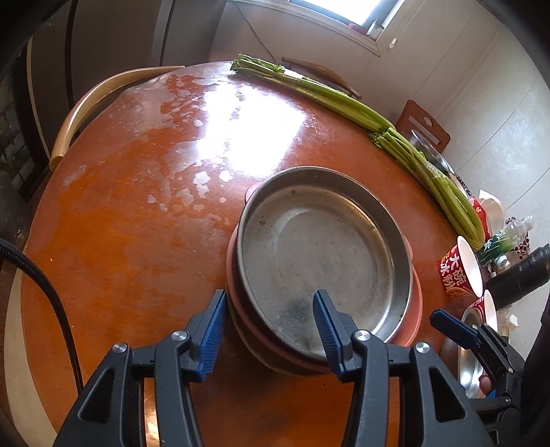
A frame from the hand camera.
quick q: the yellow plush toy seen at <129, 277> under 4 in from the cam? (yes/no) I can't spot any yellow plush toy.
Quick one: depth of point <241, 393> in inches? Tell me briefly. The distance from the camera to point <241, 393> is 4.4 in.
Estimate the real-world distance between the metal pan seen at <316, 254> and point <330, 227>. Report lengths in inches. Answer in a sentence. The Euclidean distance from the metal pan seen at <316, 254> to point <330, 227> measures 1.1 in.
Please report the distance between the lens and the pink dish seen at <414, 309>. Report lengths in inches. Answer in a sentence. The pink dish seen at <414, 309> is at a depth of 5.2 in.
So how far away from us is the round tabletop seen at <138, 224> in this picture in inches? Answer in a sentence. By my estimate, the round tabletop seen at <138, 224> is 5.5 in from the camera.
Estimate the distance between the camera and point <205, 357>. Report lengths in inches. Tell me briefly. Looking through the camera, point <205, 357> is about 2.8 in away.
